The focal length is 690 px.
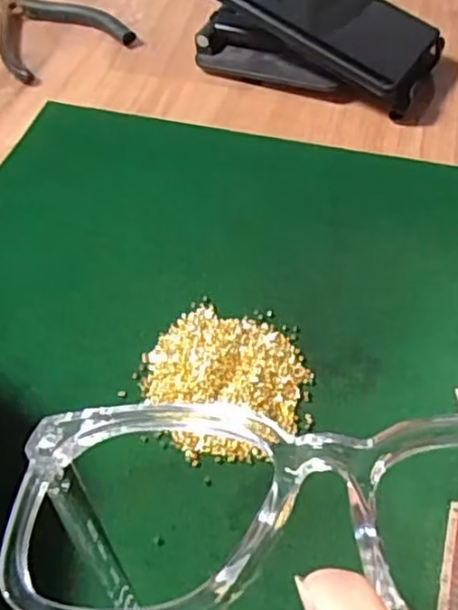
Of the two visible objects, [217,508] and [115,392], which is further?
[115,392]

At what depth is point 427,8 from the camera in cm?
49.1

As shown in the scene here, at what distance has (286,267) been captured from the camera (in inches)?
14.13

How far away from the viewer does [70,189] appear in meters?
0.410

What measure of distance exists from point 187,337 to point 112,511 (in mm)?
84

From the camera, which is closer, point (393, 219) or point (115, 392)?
point (115, 392)

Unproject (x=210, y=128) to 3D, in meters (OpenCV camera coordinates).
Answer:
(-0.011, -0.110, 0.425)

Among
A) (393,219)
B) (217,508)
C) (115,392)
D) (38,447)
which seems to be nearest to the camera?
(38,447)

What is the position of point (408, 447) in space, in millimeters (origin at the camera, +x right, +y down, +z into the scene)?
(37, 29, 141)

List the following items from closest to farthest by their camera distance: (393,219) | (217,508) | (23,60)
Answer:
(217,508), (393,219), (23,60)

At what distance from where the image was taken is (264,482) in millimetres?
291

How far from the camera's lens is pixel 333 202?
381 millimetres

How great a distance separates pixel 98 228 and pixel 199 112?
0.107 m

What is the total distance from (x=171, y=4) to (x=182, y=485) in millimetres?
383

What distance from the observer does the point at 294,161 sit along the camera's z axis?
0.406 m

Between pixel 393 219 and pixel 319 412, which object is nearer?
pixel 319 412

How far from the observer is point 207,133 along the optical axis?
424mm

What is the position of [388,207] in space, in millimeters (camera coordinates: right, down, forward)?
(89, -54, 374)

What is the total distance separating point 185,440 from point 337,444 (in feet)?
0.550

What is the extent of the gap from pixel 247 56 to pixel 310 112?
60mm

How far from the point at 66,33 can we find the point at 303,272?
0.285 m

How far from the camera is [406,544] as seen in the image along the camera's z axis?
0.272m

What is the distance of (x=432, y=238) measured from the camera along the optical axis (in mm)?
357
